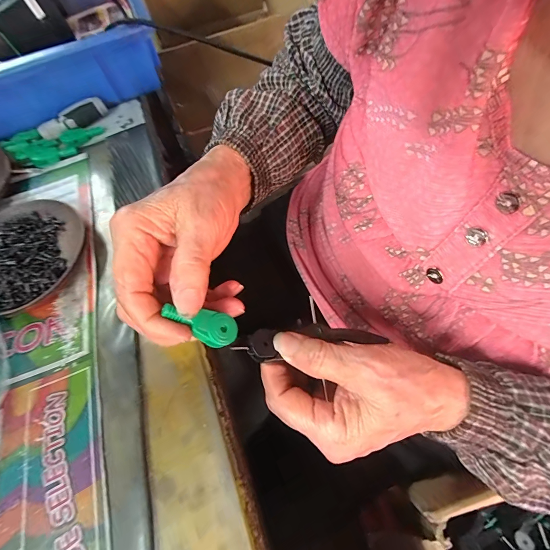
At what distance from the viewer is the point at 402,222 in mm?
214

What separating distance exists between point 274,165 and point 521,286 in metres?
0.194

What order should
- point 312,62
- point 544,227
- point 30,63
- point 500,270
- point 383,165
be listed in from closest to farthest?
1. point 544,227
2. point 500,270
3. point 383,165
4. point 312,62
5. point 30,63

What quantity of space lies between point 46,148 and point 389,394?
427mm

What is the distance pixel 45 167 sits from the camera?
1.146ft

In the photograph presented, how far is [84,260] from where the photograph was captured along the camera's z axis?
0.911 feet

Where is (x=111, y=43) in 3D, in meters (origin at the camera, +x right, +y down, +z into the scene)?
(-0.171, -0.243, 0.329)

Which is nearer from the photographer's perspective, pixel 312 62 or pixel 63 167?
pixel 312 62

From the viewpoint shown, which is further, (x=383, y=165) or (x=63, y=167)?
(x=63, y=167)

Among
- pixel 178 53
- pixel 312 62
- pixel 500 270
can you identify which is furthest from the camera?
pixel 178 53

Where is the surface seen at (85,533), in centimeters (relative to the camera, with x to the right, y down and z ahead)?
(-11.3, 15.4, 18.7)

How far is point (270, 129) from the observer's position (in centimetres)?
26.3

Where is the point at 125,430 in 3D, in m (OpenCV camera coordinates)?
(-0.099, 0.103, 0.208)

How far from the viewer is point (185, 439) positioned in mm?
204

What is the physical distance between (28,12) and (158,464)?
1.859ft

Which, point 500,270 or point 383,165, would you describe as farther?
point 383,165

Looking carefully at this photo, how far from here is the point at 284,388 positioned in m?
0.187

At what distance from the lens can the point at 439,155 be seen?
17.7 cm

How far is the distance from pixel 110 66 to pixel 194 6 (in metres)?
0.603

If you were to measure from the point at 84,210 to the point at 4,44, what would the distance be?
345 mm

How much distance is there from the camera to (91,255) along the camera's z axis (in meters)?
0.281

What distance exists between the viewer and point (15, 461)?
0.694 feet

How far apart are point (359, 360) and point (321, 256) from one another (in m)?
0.177
